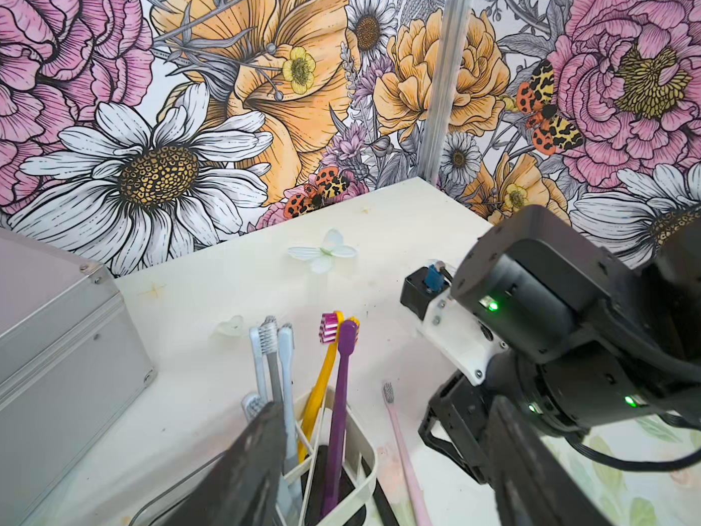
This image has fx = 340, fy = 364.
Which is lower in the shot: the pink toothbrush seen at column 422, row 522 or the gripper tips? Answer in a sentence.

In the shot, the pink toothbrush seen at column 422, row 522 appears lower than the gripper tips.

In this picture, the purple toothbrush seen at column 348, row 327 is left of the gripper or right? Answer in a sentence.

The answer is left.

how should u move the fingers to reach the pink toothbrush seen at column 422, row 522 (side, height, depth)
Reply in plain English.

29 mm right, 275 mm down and 100 mm forward in the gripper frame.

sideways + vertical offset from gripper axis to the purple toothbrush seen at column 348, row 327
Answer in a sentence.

To center the purple toothbrush seen at column 348, row 327 on the tool axis, the gripper moves 31 mm left and 85 mm down.

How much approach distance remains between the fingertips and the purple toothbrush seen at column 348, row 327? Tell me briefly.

Approximately 129 mm.

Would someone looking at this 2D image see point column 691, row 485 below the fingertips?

Yes.

